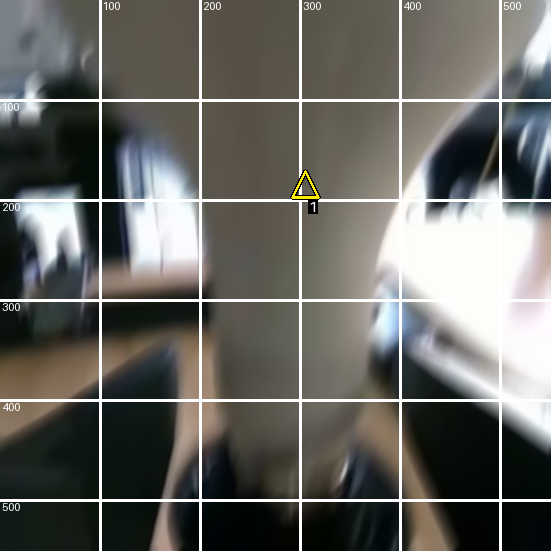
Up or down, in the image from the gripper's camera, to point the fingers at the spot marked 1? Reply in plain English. To point right at the spot marked 1, the image-frame shift for the gripper is up.
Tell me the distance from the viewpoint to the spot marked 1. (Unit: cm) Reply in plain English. From the viewpoint of this photo, the spot marked 1 is 8.4 centimeters away.
